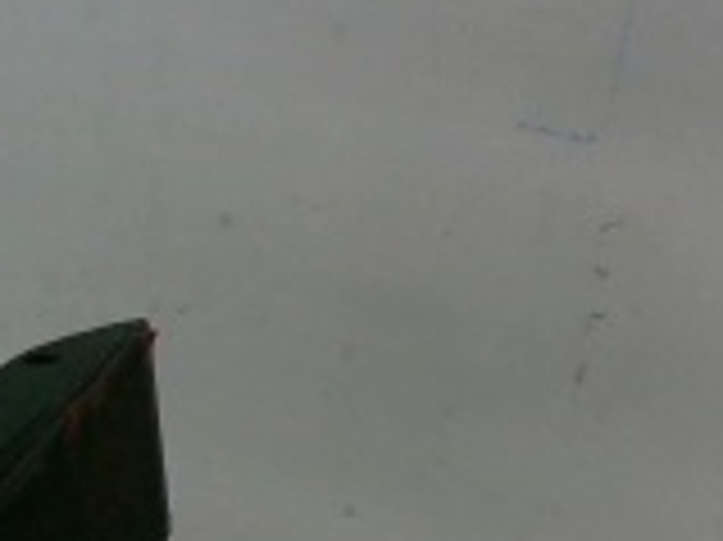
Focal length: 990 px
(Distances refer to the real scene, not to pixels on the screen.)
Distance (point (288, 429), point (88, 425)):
5.4 in
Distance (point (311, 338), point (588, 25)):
3.3 in
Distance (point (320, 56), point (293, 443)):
3.3 in
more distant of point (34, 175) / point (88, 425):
point (34, 175)
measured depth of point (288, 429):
8.6 in
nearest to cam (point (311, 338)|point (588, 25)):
point (588, 25)
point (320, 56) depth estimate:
7.7 in
